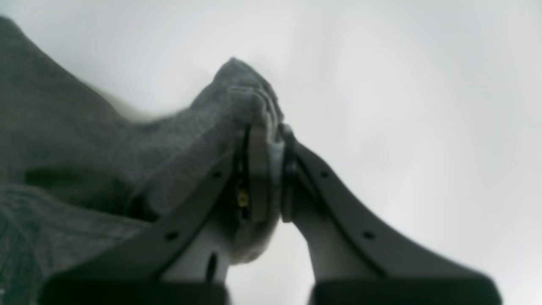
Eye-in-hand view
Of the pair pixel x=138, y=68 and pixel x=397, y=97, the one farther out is pixel x=397, y=97.
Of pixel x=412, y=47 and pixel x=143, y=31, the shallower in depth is pixel x=143, y=31.
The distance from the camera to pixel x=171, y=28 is 21.5cm.
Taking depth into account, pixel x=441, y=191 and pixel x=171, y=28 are 31.6cm apart.
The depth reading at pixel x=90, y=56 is 20.4cm.
